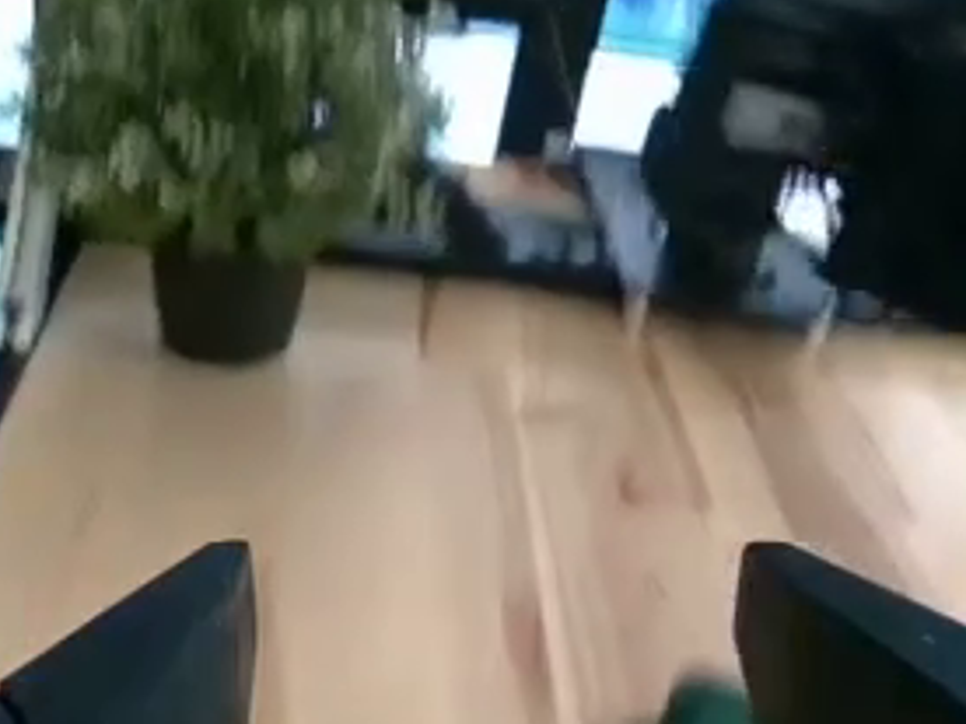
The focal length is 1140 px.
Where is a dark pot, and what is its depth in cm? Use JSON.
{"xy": [229, 299], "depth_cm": 51.4}
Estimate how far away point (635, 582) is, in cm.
45.7
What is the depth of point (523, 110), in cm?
106.8
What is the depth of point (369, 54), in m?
0.43
